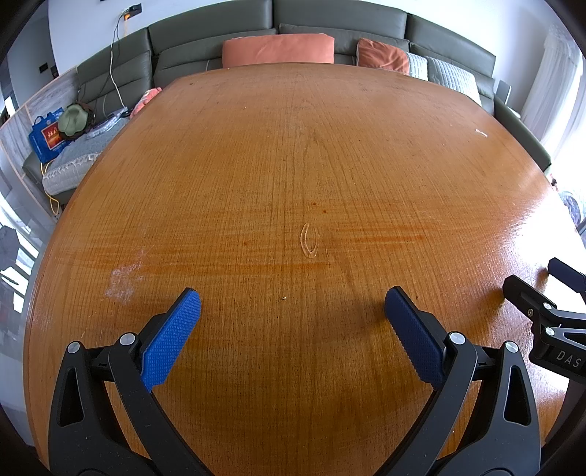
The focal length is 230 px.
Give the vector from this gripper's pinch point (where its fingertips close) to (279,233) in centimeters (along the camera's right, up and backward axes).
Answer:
(-0.9, 3.5, -0.5)

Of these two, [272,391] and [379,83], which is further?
[379,83]

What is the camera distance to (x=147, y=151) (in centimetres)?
19.6

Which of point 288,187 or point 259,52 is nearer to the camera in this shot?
point 288,187

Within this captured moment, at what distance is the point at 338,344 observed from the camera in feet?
0.323

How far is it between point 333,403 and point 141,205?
0.610 ft

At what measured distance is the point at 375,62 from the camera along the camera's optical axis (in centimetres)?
78.5

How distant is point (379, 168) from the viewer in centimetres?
17.2

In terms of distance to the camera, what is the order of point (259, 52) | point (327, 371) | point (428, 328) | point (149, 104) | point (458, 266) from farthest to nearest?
1. point (259, 52)
2. point (149, 104)
3. point (458, 266)
4. point (327, 371)
5. point (428, 328)

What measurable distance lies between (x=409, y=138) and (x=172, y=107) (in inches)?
12.56

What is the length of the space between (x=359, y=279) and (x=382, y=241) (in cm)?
3.1

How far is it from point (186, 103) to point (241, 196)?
0.235m

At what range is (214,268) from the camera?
122 millimetres

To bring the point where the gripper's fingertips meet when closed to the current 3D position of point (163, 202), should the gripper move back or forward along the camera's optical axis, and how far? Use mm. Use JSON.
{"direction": "forward", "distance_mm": 21}

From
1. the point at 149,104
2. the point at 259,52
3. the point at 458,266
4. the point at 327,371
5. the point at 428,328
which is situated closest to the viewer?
the point at 428,328

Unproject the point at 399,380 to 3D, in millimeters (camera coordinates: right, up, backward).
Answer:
(51, -72, -85)

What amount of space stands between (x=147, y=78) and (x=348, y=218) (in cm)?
147.4

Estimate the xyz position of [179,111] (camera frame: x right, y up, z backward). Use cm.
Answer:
(-15.7, 16.7, -24.9)

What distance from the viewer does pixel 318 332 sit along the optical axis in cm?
10.2

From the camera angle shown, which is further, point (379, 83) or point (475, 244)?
point (379, 83)

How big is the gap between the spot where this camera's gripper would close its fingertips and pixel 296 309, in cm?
2.2

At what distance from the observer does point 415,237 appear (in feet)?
0.440

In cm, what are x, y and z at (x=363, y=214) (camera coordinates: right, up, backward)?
(4.5, 1.2, -14.4)

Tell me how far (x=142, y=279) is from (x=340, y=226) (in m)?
0.129

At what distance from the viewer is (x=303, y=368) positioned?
0.092m

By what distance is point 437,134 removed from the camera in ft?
0.718

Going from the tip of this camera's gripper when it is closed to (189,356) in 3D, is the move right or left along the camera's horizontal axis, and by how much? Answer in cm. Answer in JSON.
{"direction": "left", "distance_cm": 5.2}
